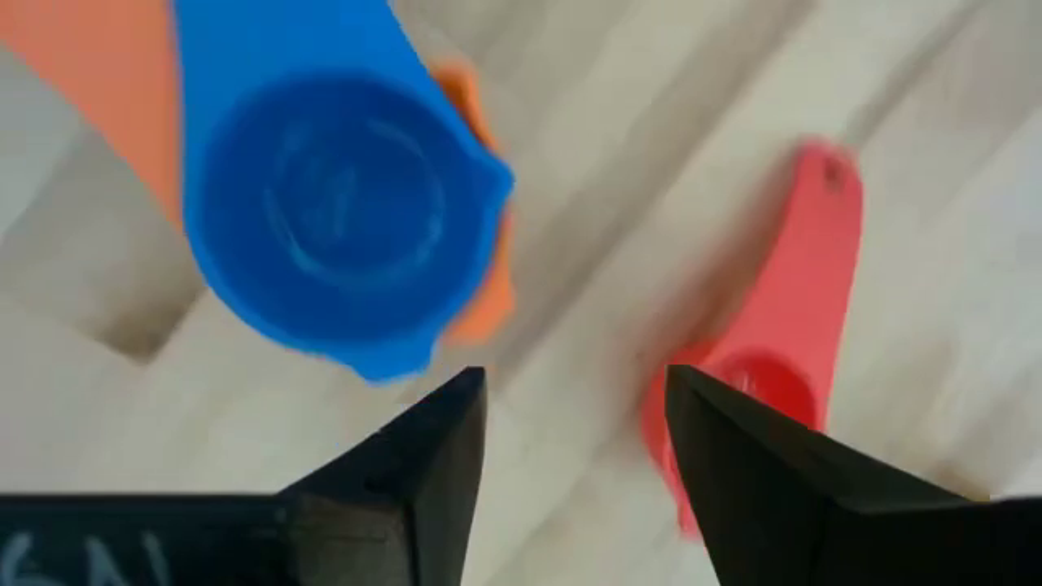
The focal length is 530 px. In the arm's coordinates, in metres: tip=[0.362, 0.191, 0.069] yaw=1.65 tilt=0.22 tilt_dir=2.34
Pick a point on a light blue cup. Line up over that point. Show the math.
Light blue cup: at (334, 220)
Spot straight below the gripper: (521, 307)
Error right in the image ≈ -0.053 m
Error up in the image ≈ 0.031 m
Image right, in the arm's axes = (cos(yaw), sin(yaw)) = (cos(1.65), sin(1.65)) = (-0.079, 0.997)
Image up, in the arm's axes = (-sin(yaw), cos(yaw)) = (-0.997, -0.079)
Move = error right × image right + error up × image up = -0.053 × (-0.079, 0.997) + 0.031 × (-0.997, -0.079) = (-0.027, -0.055) m
Target = tip + move = (0.362, 0.191) + (-0.027, -0.055) = (0.335, 0.136) m
Length of the move = √((-0.027)² + (-0.055)²) = 0.061 m
Lined up before moving (within 0.02 m)? 0.061 ≥ 0.02, so no
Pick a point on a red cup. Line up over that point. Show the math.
Red cup: at (782, 327)
Spot straight below the gripper: (521, 307)
Error right in the image ≈ 0.080 m
Error up in the image ≈ -0.003 m
Image right, in the arm's axes = (cos(yaw), sin(yaw)) = (cos(1.65), sin(1.65)) = (-0.079, 0.997)
Image up, in the arm's axes = (-sin(yaw), cos(yaw)) = (-0.997, -0.079)
Move = error right × image right + error up × image up = 0.080 × (-0.079, 0.997) + (-0.003) × (-0.997, -0.079) = (-0.003, 0.080) m
Target = tip + move = (0.362, 0.191) + (-0.003, 0.080) = (0.359, 0.271) m
Length of the move = √((-0.003)² + 0.080²) = 0.080 m
Lined up before moving (within 0.02 m)? 0.080 ≥ 0.02, so no
